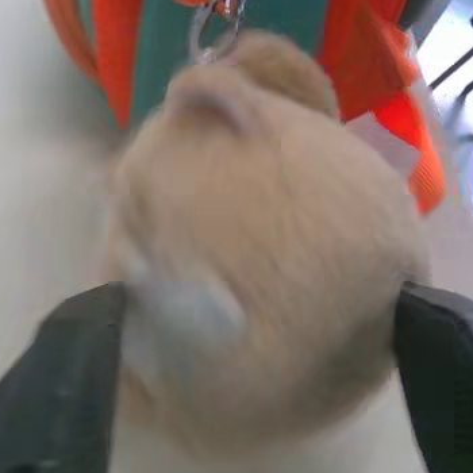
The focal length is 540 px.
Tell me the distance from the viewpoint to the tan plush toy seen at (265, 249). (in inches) 3.4 in
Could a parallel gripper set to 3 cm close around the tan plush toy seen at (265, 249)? no
